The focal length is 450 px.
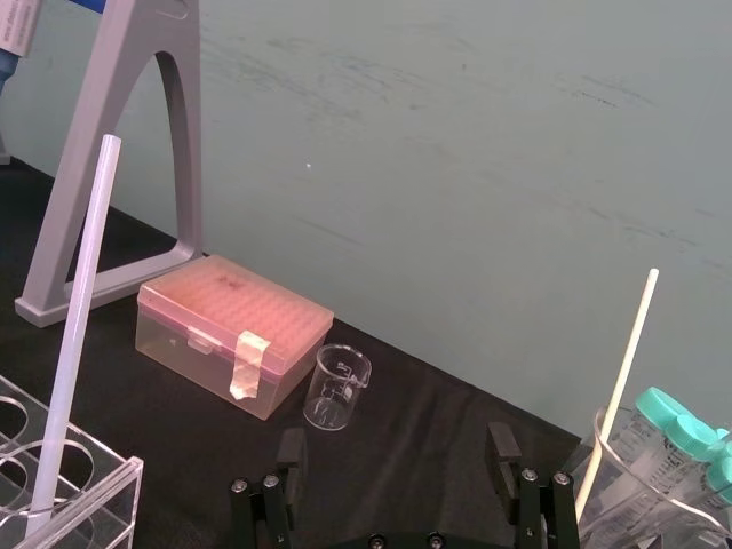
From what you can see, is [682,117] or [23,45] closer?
[23,45]

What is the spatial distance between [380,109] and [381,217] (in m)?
0.157

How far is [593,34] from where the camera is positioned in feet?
1.747

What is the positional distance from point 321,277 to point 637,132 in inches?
19.42

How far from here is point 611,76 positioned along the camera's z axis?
0.539 meters

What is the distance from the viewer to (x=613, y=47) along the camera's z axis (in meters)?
0.530

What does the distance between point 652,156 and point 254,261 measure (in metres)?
0.613

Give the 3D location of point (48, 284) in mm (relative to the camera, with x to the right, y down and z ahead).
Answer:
(-217, 2, 301)

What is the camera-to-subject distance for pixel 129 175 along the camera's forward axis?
31.72 inches

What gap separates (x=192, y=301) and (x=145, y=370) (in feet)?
0.189

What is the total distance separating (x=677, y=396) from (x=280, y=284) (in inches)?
24.81

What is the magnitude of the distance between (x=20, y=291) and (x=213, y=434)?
19.3cm

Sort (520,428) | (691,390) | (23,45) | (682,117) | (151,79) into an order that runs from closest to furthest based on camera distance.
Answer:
(23,45) → (520,428) → (682,117) → (691,390) → (151,79)

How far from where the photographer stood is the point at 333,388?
29.9 centimetres

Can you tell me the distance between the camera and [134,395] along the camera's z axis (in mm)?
287

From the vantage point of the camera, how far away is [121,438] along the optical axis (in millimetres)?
257

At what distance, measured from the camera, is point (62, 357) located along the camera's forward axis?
0.559 ft

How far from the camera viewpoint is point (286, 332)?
0.317 meters

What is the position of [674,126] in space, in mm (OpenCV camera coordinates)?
(364, -186, 534)

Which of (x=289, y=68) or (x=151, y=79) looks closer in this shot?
(x=289, y=68)

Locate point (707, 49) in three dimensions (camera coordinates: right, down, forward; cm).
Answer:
(37.9, -26.1, 50.3)

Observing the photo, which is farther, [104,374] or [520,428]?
[520,428]

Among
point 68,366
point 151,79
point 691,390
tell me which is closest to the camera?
point 68,366
